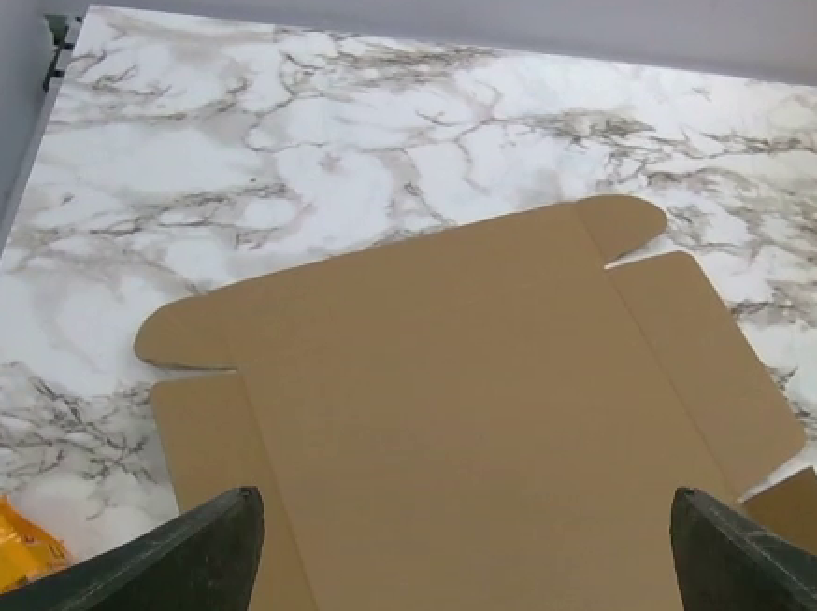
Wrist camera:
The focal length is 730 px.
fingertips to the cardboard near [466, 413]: 297 millimetres
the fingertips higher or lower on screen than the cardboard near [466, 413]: lower
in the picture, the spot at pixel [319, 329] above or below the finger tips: above
